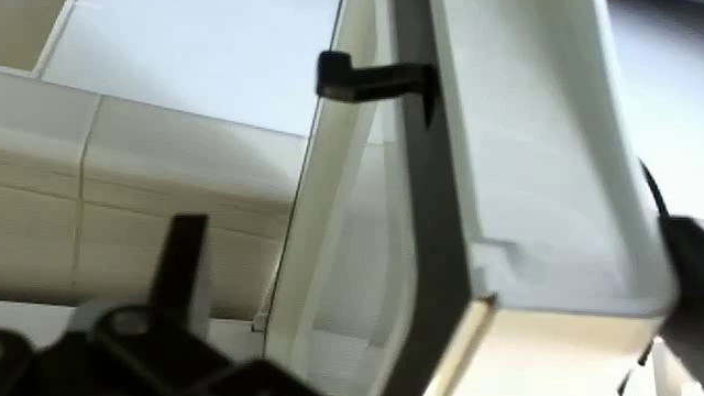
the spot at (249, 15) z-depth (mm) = 690
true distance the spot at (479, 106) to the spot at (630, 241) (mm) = 43
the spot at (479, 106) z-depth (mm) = 180
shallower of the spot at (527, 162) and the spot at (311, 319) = spot at (527, 162)
